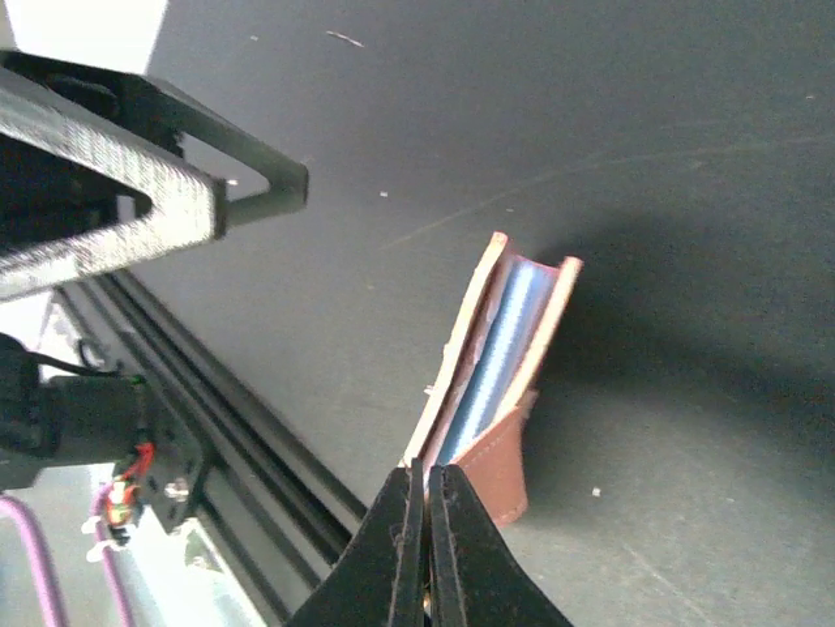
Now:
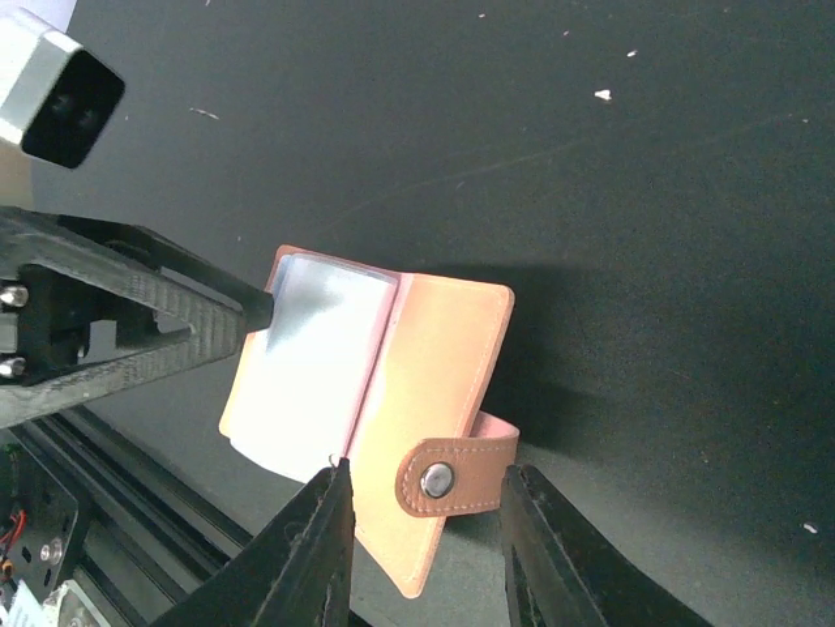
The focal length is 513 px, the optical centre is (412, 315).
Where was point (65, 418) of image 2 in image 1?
[185, 354]
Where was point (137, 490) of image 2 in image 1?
[258, 447]
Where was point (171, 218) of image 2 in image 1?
[303, 159]
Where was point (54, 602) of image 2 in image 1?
[178, 535]
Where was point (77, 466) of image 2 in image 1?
[199, 410]
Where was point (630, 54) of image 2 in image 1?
out of view
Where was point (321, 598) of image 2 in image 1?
on the gripper
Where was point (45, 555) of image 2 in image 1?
[170, 492]
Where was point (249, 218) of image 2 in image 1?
[398, 172]
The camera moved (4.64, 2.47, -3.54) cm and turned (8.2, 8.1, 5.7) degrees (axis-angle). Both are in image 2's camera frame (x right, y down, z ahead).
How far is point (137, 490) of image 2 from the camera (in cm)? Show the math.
In image 1: (258, 447)
Lens distortion: small
Corrected for the turn = (258, 447) rotated by (-8.2, -8.1, -5.7) degrees = (184, 559)
Disparity in y = 559 − 490 = 69 px
Pixels from centre = 559 − 315 = 244 px
Depth = (focal length × move down − pixels from centre × move ahead) ÷ disparity = (513 × 2.47 − 244 × (-3.54)) ÷ 69 = (1267.11 − (-863.76)) ÷ 69 = 2130.87 ÷ 69 = 30.9 cm
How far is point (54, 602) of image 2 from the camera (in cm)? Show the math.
In image 1: (178, 535)
Lens distortion: small
Corrected for the turn = (178, 535) rotated by (-8.2, -8.1, -5.7) degrees = (90, 682)
Disparity in y = 682 − 602 = 80 px
Pixels from centre = 682 − 315 = 367 px
Depth = (focal length × move down − pixels from centre × move ahead) ÷ disparity = (513 × 2.47 − 367 × (-3.54)) ÷ 80 = (1267.11 − (-1299.18)) ÷ 80 = 2566.29 ÷ 80 = 32.1 cm
